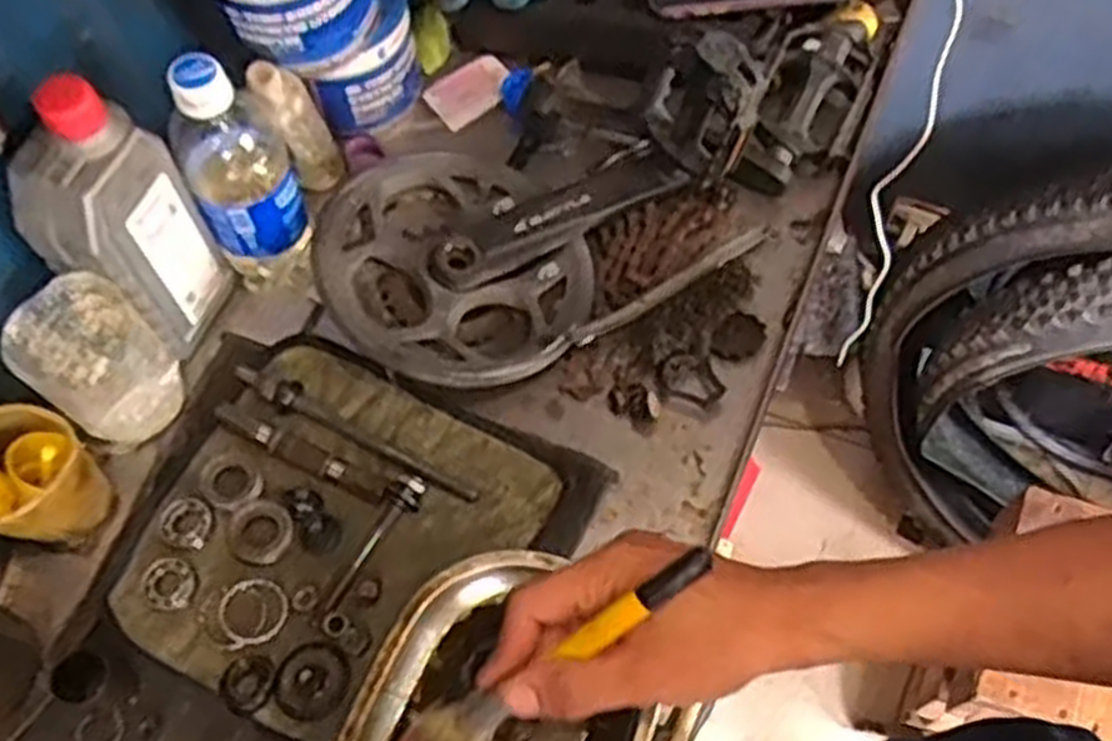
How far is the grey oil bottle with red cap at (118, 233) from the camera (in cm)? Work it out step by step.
Opposite edges: (23, 140), (225, 301)
Actual size ≈ 15.5 cm
Size in pixels = √((225 − 23)² + (301 − 140)²) = 258 px
Focal length ≈ 1000 px
Depth = focal length × actual size / size in pixels = 1000 × 15.5 / 258 = 60.1 cm
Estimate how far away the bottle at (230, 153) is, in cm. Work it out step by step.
Opposite edges: (182, 54), (288, 275)
Actual size ≈ 15.4 cm
Size in pixels = √((288 − 182)² + (275 − 54)²) = 245 px
Depth = focal length × actual size / size in pixels = 1000 × 15.4 / 245 = 62.9 cm
